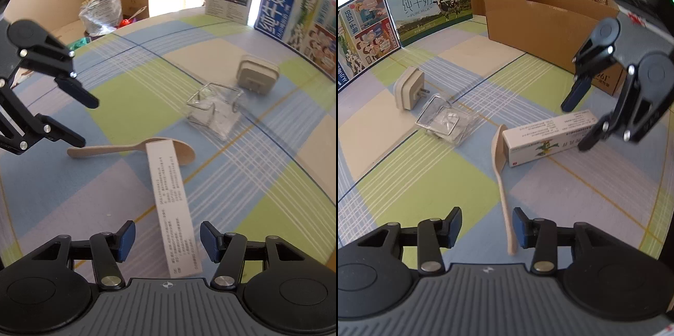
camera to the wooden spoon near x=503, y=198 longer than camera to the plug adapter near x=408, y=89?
no
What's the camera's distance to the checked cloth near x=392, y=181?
229 millimetres
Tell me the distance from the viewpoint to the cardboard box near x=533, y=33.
322 millimetres
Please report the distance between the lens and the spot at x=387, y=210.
208 millimetres
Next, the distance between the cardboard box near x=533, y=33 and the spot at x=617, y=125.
296 millimetres
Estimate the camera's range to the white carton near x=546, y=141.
211 millimetres
